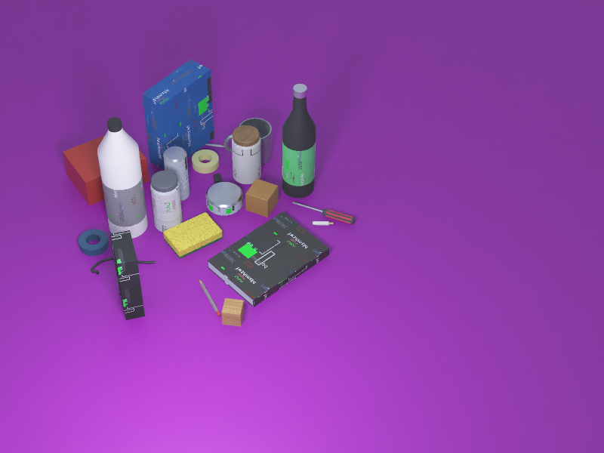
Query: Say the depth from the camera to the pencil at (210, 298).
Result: 2.39 m.
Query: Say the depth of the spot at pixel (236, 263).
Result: 2.44 m.
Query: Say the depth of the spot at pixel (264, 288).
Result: 2.39 m.
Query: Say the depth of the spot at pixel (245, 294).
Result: 2.39 m.
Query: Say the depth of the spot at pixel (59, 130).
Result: 2.77 m.
